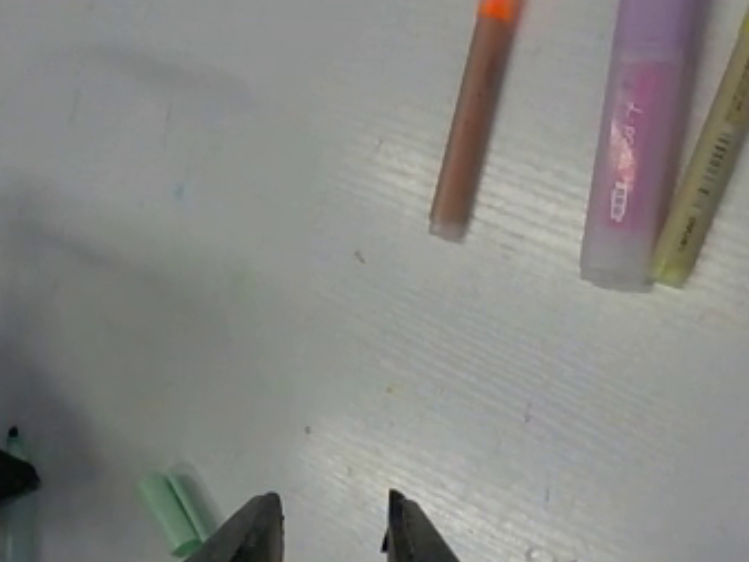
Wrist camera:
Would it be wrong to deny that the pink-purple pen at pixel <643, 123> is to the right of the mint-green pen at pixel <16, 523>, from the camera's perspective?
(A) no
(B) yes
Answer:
B
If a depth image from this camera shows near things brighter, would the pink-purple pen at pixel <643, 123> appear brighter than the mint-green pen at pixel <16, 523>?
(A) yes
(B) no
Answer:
A
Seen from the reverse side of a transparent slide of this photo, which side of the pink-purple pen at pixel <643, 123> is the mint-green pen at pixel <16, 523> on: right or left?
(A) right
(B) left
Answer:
A
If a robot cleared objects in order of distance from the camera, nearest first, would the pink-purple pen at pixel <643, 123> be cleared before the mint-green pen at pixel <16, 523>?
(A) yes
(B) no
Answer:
A
